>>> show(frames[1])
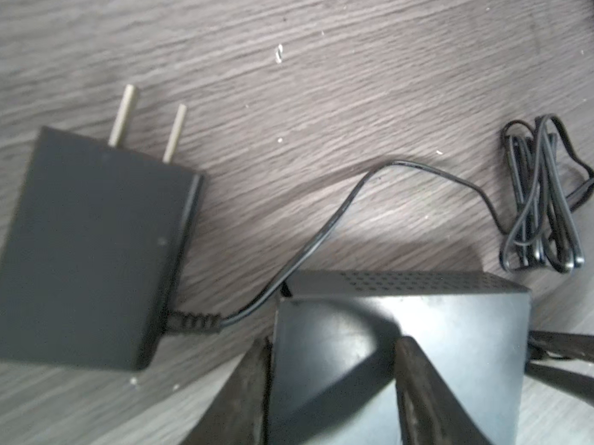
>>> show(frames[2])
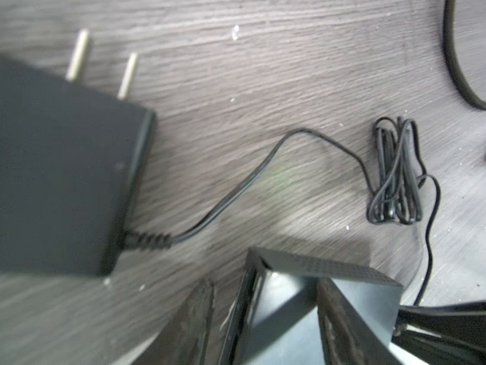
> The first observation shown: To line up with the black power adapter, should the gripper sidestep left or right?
left
